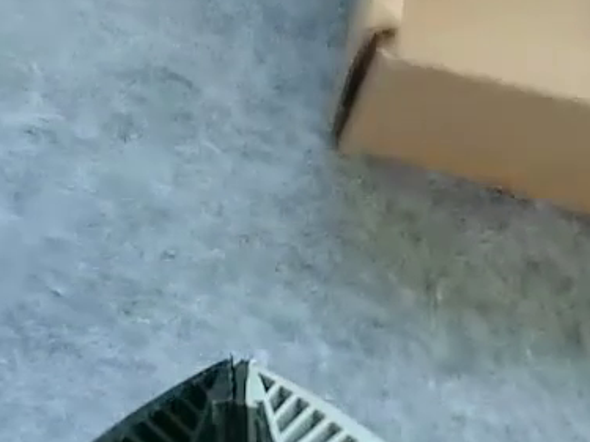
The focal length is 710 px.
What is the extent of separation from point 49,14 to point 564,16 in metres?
0.12

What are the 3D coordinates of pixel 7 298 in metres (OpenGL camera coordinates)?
(-0.068, -0.018, -0.166)

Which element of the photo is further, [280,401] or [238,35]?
[238,35]

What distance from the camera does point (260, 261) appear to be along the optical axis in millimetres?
172

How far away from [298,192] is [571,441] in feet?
0.29

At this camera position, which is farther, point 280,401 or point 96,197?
point 96,197

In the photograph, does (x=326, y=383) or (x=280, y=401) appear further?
(x=326, y=383)

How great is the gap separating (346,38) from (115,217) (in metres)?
0.07

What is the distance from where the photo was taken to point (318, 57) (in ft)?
0.59

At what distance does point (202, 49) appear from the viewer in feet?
0.58

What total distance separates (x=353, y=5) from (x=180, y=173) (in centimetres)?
6.0

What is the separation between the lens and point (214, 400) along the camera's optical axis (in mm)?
111

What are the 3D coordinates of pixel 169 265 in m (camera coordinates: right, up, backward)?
(-0.030, -0.011, -0.170)

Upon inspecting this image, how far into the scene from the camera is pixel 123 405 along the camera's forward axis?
16.5 cm

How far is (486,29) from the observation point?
0.593 feet

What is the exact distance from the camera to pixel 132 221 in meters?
0.17

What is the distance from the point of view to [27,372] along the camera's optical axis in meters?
0.17

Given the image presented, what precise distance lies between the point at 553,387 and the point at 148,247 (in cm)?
10.3

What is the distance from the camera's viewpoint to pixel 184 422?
0.355 ft

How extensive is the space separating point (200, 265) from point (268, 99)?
0.04 m

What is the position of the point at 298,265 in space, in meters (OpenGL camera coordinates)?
(0.001, -0.011, -0.172)
